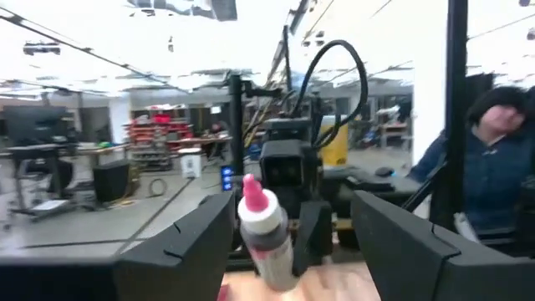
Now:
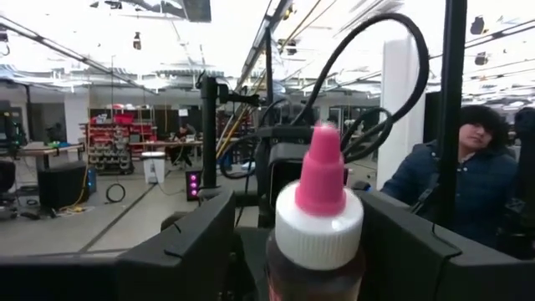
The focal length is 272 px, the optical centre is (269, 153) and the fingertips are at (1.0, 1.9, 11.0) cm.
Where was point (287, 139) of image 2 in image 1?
[284, 130]
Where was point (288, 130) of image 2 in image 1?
[285, 123]
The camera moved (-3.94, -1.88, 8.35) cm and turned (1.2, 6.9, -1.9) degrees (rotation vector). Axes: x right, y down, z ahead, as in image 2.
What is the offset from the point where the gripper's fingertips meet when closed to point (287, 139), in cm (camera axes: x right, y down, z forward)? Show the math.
Match in image 1: (284, 130)
Lens distortion: small
Without the rotation = (284, 130) rotated by (-1.2, -6.9, 1.9) degrees = (252, 136)
Parallax in x = 252 - 287 = -35 px
Pixels from centre = 252 - 269 = -17 px
Depth = (focal length · move right - pixels from centre · move ahead) / parallax = (272 · (-3.94) - (-17) · 8.35) / (-35) = (-1071.68 - (-141.95)) / (-35) = -929.73 / (-35) = 26.6 cm
Right of the camera = (x - centre x) · depth / focal length = (287 - 269) · 26.6 / 272 = 1.8 cm
Down from the camera = (y - centre y) · depth / focal length = (139 - 153) · 26.6 / 272 = -1.4 cm
From the fingertips = (right, down, depth) - fingertips = (1.8, -1.4, 26.6) - (1.0, 1.9, 11.0) = (0.8, -3.3, 15.6) cm
Between the fingers? no
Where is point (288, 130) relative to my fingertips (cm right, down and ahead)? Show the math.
Match in image 1: (285, 123)
Lens distortion: small
Without the rotation = (285, 123) rotated by (-1.2, -6.9, 1.9) degrees = (253, 129)
Parallax in x = 253 - 288 = -35 px
Pixels from centre = 253 - 269 = -16 px
Depth = (focal length · move right - pixels from centre · move ahead) / parallax = (272 · (-3.94) - (-16) · 8.35) / (-35) = (-1071.68 - (-133.6)) / (-35) = -938.08 / (-35) = 26.8 cm
Right of the camera = (x - centre x) · depth / focal length = (288 - 269) · 26.8 / 272 = 1.9 cm
Down from the camera = (y - centre y) · depth / focal length = (130 - 153) · 26.8 / 272 = -2.3 cm
From the fingertips = (right, down, depth) - fingertips = (1.9, -2.3, 26.8) - (1.0, 1.9, 11.0) = (0.9, -4.2, 15.8) cm
Between the fingers? no
